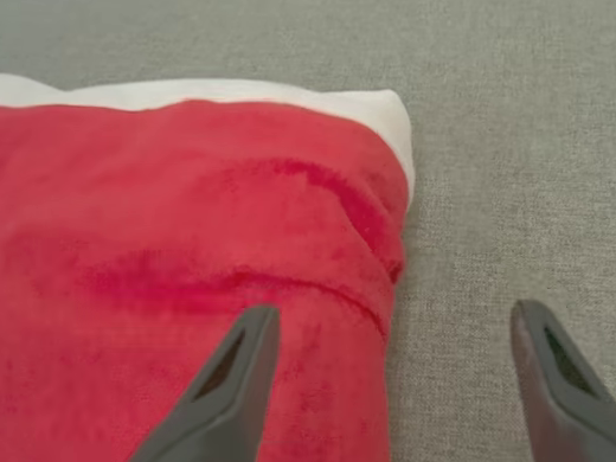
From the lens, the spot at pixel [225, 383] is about 8.9 centimetres away.
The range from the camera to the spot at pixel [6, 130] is 19.6 centimetres.
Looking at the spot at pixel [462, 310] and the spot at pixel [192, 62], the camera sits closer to the spot at pixel [462, 310].
